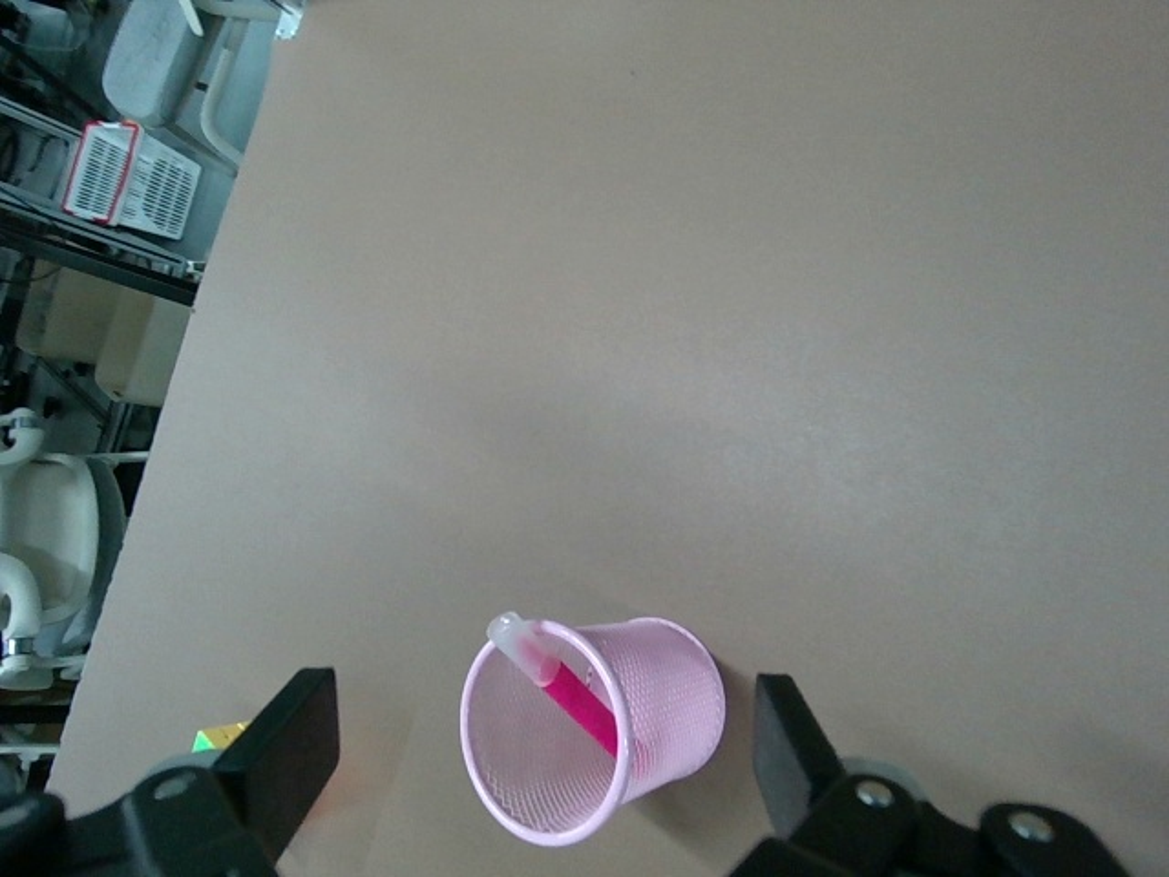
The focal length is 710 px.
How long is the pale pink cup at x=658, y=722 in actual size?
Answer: About 12.8 cm.
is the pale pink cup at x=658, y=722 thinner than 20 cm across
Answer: Yes.
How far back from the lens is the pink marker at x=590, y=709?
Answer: About 33.7 cm.
